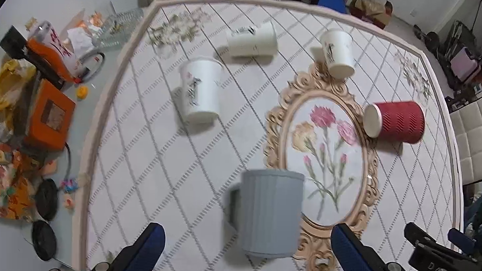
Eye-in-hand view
After flipping this image so left swaps with right, is the white paper cup near (336, 42) on the left or right?
Options: right | left
Answer: left
If the gripper ignored the item closer to the image's top edge, which of the white paper cup near (336, 42) or the grey ribbed cup near (270, 214) would it pick?
Options: the grey ribbed cup | the white paper cup
Answer: the grey ribbed cup
